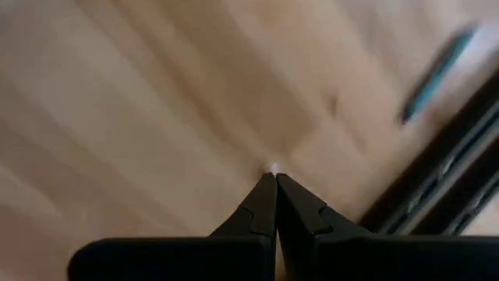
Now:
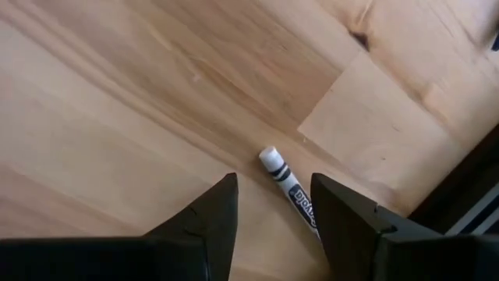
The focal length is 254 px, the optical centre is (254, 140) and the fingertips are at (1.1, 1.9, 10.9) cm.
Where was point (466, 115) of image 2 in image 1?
[389, 160]
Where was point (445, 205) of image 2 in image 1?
[376, 218]
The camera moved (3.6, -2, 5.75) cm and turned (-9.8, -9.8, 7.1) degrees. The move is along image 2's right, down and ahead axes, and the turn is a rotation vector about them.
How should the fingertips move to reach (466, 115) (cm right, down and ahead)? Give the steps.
Match in image 1: (389, 160)
Lens distortion: small
Without the rotation = (389, 160) rotated by (9.8, 9.8, -7.1) degrees = (451, 94)
Shift in y = 94 - 115 = -21 px
Pixels from centre = 94 - 140 = -46 px
Depth = (focal length * move down - pixels from centre * move ahead) / shift = (254 * (-2) - (-46) * 5.75) / (-21) = (-508 - (-264.5)) / (-21) = -243.5 / (-21) = 11.6 cm
Right of the camera = (x - centre x) * depth / focal length = (466 - 254) * 11.6 / 254 = 9.7 cm
Down from the camera = (y - centre y) * depth / focal length = (115 - 140) * 11.6 / 254 = -1.1 cm
From the fingertips = (right, down, depth) - fingertips = (9.7, -1.1, 11.6) - (1.1, 1.9, 10.9) = (8.6, -3.0, 0.7) cm
Between the fingers? no
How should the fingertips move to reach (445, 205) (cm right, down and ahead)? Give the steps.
Match in image 1: (376, 218)
Lens distortion: small
Without the rotation = (376, 218) rotated by (9.8, 9.8, -7.1) degrees = (436, 159)
Shift in y = 159 - 205 = -46 px
Pixels from centre = 159 - 140 = 19 px
Depth = (focal length * move down - pixels from centre * move ahead) / shift = (254 * (-2) - 19 * 5.75) / (-46) = (-508 - 109.25) / (-46) = -617.25 / (-46) = 13.4 cm
Right of the camera = (x - centre x) * depth / focal length = (445 - 254) * 13.4 / 254 = 10.1 cm
Down from the camera = (y - centre y) * depth / focal length = (205 - 140) * 13.4 / 254 = 3.4 cm
From the fingertips = (right, down, depth) - fingertips = (10.1, 3.4, 13.4) - (1.1, 1.9, 10.9) = (9.0, 1.5, 2.5) cm
Between the fingers? no
